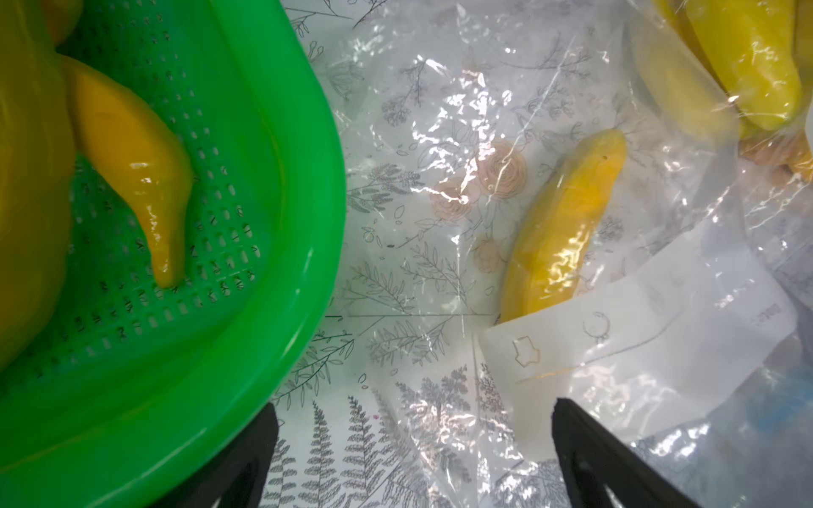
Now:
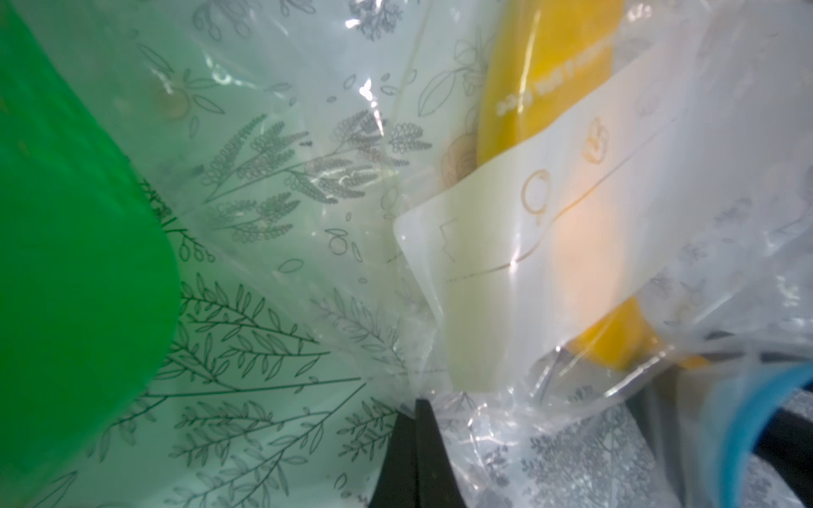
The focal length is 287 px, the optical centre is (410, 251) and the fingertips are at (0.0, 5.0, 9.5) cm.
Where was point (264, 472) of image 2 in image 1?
[317, 367]
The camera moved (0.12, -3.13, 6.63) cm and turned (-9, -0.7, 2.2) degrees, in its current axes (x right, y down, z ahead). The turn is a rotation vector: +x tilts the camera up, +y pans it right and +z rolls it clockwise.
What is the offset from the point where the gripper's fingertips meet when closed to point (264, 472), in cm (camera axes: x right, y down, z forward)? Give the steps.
Match in image 1: (317, 367)
Lens distortion: small
Corrected for the turn = (317, 367) rotated by (9, 0.7, -2.2) degrees = (329, 320)
Shift in y = 320 − 472 = -152 px
Pixels from centre = 320 − 251 = 69 px
Depth = (focal length × move down − pixels from centre × move ahead) ÷ shift = (287 × (-3.13) − 69 × 6.63) ÷ (-152) = (-898.31 − 457.47) ÷ (-152) = -1355.78 ÷ (-152) = 8.9 cm
Right of the camera ≈ -4.6 cm
Down from the camera ≈ 6.5 cm
From the fingertips = (right, down, depth) − fingertips = (-4.6, 6.5, 8.9) − (0.0, 5.0, 9.5) = (-4.6, 1.5, -0.6) cm
Would the fingertips close on that exact spot? maybe
